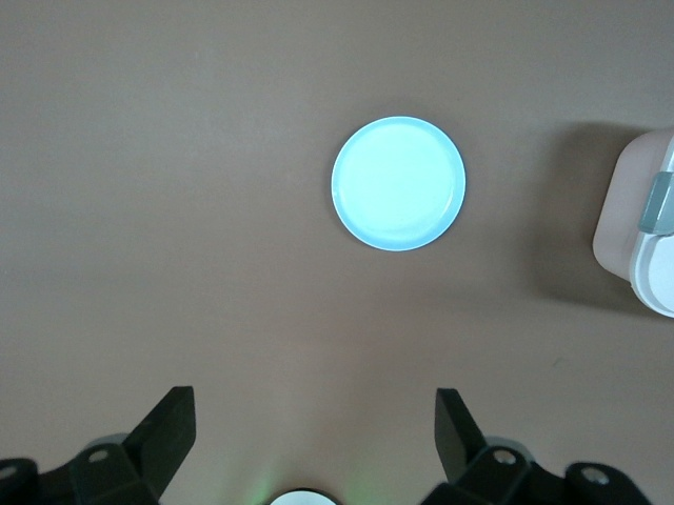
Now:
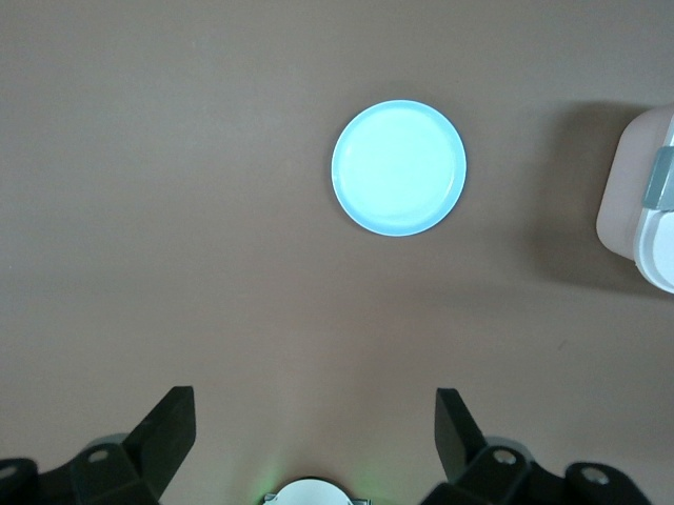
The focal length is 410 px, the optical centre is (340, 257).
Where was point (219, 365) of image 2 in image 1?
[214, 375]
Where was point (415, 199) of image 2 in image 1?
[414, 214]
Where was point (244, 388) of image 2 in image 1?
[239, 399]
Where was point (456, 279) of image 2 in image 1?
[453, 294]
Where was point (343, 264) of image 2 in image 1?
[341, 277]
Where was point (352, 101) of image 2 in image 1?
[353, 116]
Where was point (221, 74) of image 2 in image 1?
[223, 85]
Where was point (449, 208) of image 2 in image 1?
[447, 225]
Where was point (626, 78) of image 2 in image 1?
[624, 100]
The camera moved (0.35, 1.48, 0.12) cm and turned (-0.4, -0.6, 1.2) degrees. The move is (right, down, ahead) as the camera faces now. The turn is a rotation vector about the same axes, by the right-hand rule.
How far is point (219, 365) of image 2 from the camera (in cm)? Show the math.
In image 1: (214, 375)
Lens distortion: small
Without the rotation = (214, 375) rotated by (0.4, 0.6, -1.2) degrees = (221, 374)
Disparity in y = 374 − 365 = 9 px, too small to triangulate
Depth ≈ 67.1 cm
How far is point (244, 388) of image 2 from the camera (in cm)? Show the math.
In image 1: (239, 399)
Lens distortion: small
Without the rotation = (239, 399) rotated by (0.4, 0.6, -1.2) degrees = (247, 397)
Disparity in y = 397 − 388 = 9 px, too small to triangulate
Depth ≈ 67.7 cm
